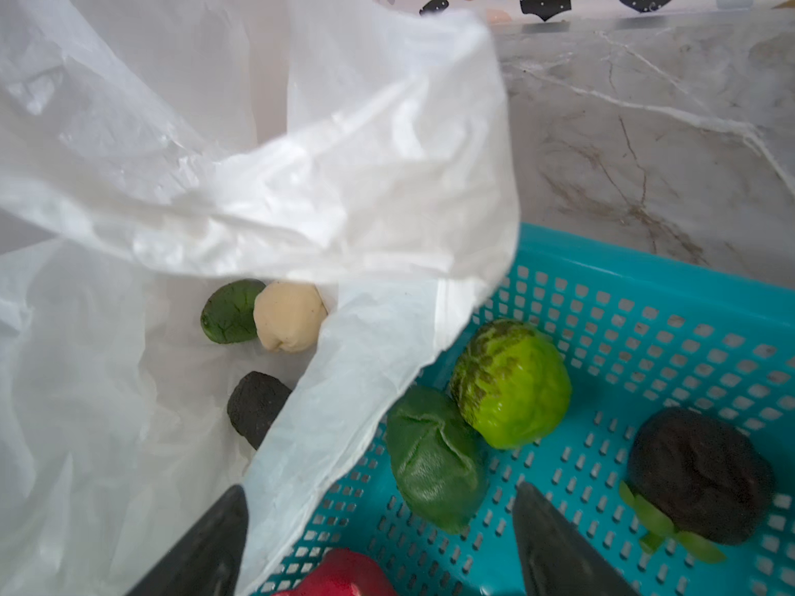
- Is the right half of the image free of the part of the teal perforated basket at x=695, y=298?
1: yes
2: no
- 2: no
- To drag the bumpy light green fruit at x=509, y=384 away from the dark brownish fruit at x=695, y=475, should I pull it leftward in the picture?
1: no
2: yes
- 2: yes
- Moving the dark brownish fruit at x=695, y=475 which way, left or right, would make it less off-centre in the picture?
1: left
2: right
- 1: left
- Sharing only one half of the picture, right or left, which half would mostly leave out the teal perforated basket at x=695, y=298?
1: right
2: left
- 2: left
